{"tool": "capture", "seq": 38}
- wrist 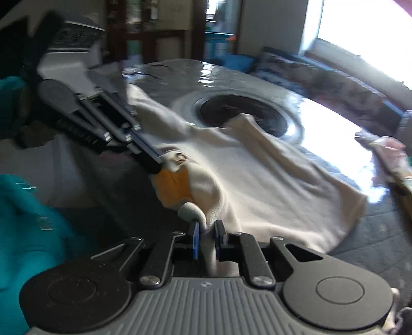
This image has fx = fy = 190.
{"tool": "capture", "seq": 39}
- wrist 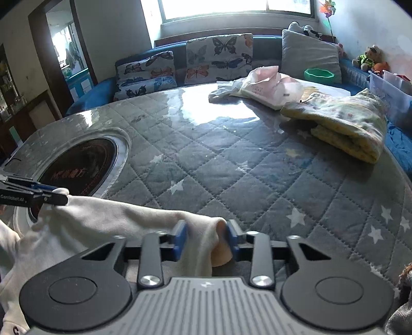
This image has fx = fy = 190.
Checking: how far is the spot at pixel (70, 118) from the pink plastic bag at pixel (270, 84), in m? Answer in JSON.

{"estimate_m": 0.692}

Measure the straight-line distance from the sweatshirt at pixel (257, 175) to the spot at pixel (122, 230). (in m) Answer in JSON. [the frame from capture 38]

{"estimate_m": 0.209}

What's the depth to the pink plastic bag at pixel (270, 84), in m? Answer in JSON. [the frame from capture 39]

{"estimate_m": 0.318}

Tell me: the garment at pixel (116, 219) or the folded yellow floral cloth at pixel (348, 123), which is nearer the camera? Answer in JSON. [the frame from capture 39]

{"estimate": "garment"}

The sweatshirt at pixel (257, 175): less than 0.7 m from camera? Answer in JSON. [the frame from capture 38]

{"estimate": true}

